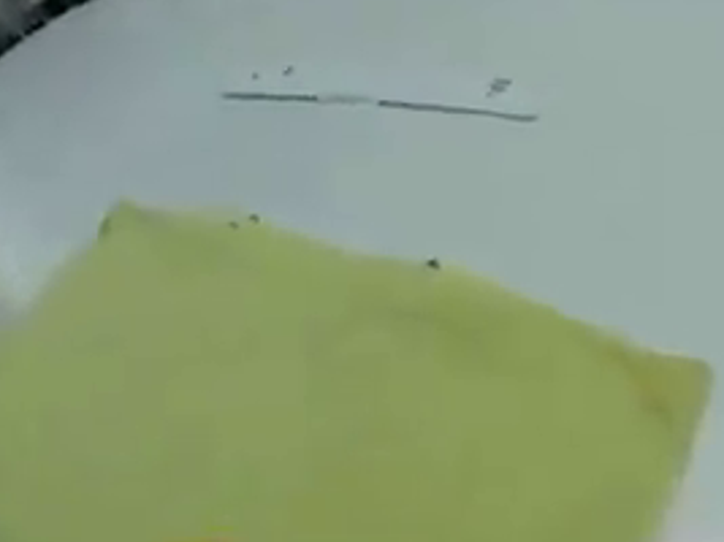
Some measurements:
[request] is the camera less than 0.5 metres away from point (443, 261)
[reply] yes
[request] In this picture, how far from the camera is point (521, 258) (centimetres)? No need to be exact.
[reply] Its depth is about 25 centimetres.
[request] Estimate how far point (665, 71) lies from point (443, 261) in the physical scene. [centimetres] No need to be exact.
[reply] That's roughly 22 centimetres.
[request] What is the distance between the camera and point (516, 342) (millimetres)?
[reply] Looks like 212 millimetres.
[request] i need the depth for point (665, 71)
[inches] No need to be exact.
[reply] It's about 13 inches away.
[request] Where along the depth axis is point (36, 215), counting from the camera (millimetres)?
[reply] 456 millimetres.
